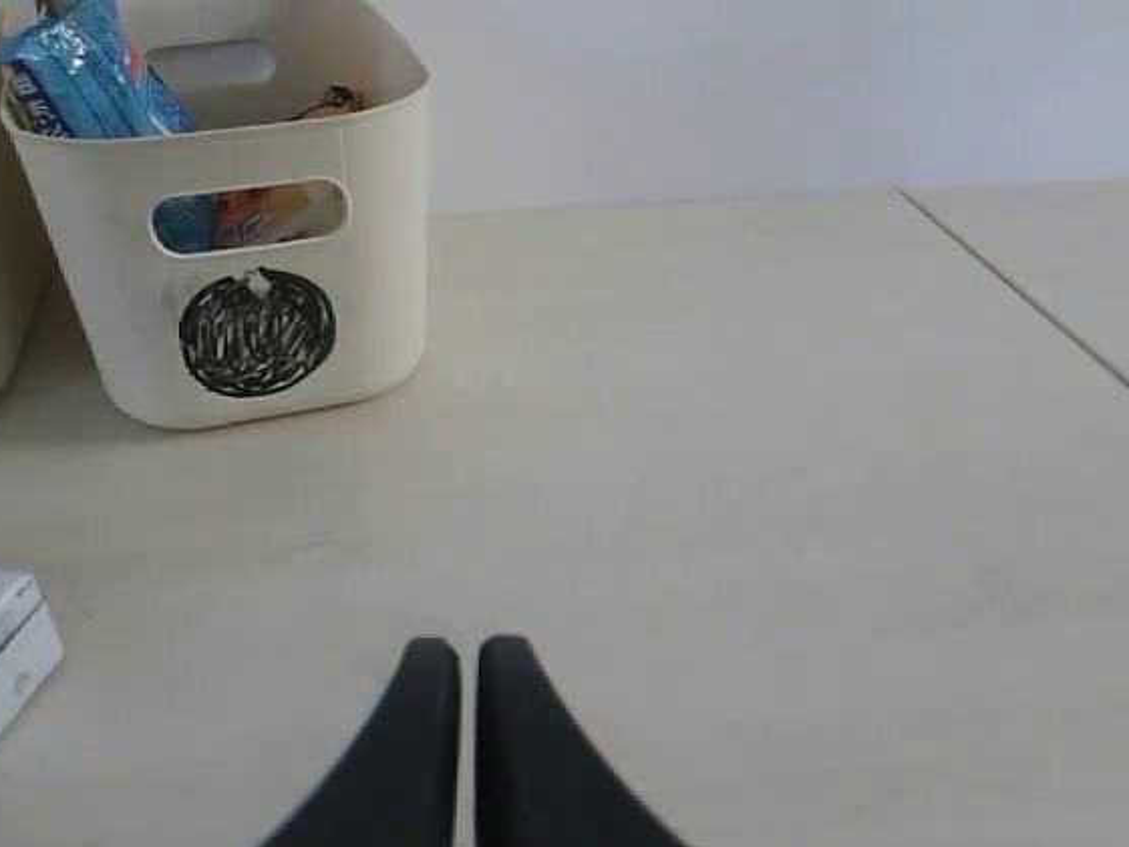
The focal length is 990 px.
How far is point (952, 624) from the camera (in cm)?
36.2
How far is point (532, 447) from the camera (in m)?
0.454
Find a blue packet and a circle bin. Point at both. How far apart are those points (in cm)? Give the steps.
Blue packet: pixel (79, 81), depth ≈ 41.8 cm
Circle bin: pixel (353, 280), depth ≈ 43.7 cm
Gap across the image ≈ 13.6 cm
Depth gap = 43.7 - 41.8 = 1.9 cm
Straight-line distance = √(gap across the image² + depth gap²) = √(13.6² + 1.9²) = 13.7 cm
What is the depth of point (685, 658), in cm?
35.2
